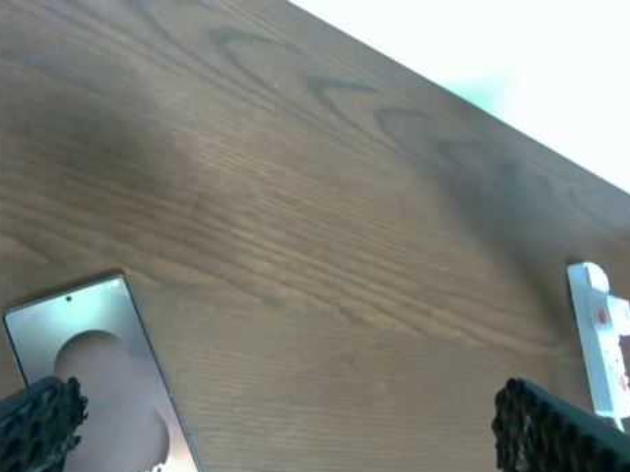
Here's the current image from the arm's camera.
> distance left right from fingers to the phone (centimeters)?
left 13.5 centimetres
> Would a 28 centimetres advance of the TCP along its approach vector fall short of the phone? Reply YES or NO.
NO
